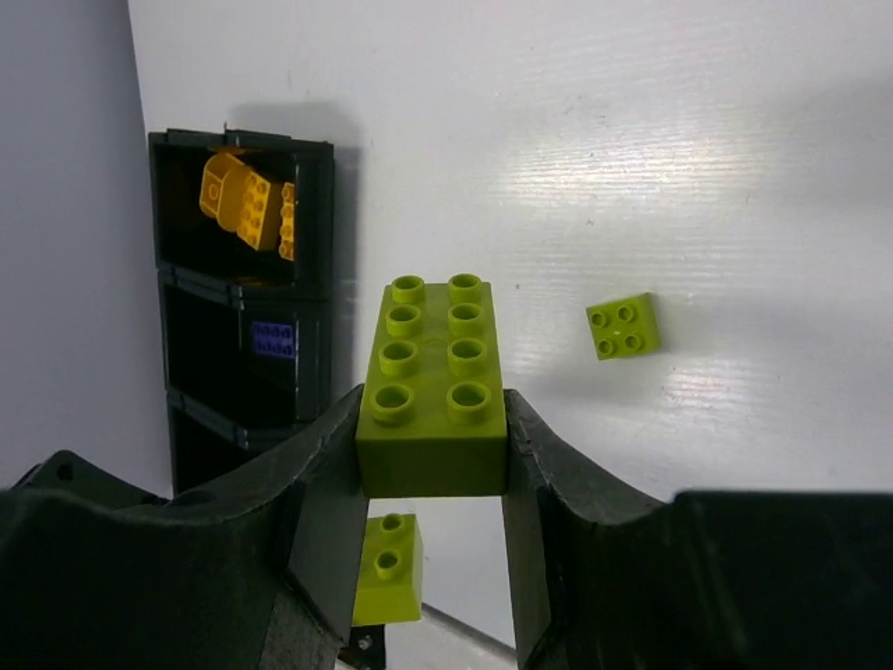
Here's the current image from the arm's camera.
Query: Toward the long lime-green eight-stud plastic brick at (433, 412): does the small lime-green brick at (388, 586) go closer to the camera or farther from the camera?
Options: farther | closer
Result: closer
Query: Would a 6 centimeters gap between the fingers be too small for the long lime-green eight-stud plastic brick at (433, 412)?
Options: Yes | No
Result: No
Query: To place the small lime-green brick at (388, 586) at the long lime-green eight-stud plastic brick at (433, 412), would a person move it down or up in the picture?
Options: up | down
Result: up
